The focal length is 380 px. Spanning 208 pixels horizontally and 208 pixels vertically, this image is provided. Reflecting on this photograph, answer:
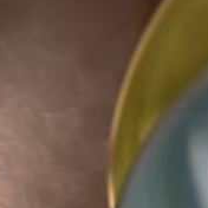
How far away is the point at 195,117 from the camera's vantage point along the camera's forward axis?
12.6 centimetres

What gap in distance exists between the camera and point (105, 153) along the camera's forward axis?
13.8 centimetres

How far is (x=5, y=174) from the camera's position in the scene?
14.1 cm

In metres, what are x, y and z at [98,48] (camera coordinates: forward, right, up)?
(0.127, -0.002, 0.018)

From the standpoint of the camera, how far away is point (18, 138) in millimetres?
137

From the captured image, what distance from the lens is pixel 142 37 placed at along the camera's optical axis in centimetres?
12.3

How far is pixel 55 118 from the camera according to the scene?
0.134 meters

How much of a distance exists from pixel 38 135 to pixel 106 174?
29 mm

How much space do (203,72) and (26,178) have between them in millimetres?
74

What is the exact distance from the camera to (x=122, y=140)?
0.125m

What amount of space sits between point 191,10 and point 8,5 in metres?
0.057

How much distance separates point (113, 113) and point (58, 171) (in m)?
0.030

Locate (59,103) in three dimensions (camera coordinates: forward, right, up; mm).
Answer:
(133, -16, 0)

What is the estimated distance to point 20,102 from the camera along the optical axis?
13.3 centimetres

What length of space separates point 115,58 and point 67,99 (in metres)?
0.021

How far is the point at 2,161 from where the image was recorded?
140 mm

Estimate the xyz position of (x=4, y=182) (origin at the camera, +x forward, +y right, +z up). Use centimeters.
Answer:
(14.2, -3.8, -3.0)
